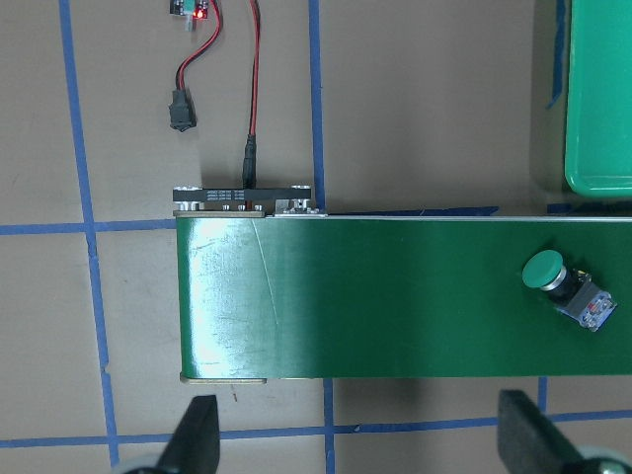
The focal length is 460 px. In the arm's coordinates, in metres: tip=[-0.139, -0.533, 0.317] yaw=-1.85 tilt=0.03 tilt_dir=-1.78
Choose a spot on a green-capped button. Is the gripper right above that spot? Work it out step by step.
Green-capped button: at (540, 271)
Where the gripper would land: (325, 271)
Offset right in the picture ≈ 0.193 m
Offset up in the picture ≈ -0.002 m
Picture right, in the arm's axes = (cos(yaw), sin(yaw)) = (cos(-1.85), sin(-1.85)) = (-0.276, -0.961)
Picture up, in the arm's axes = (-sin(yaw), cos(yaw)) = (0.961, -0.276)
Move = offset right * picture right + offset up * picture up = 0.193 * (-0.276, -0.961) + (-0.002) * (0.961, -0.276) = (-0.055, -0.185) m
Target = tip + move = (-0.139, -0.533) + (-0.055, -0.185) = (-0.194, -0.718) m
Length of the move = sqrt((-0.055)^2 + (-0.185)^2) = 0.193 m
Lined up (within 0.02 m)? 0.193 >= 0.02, so no
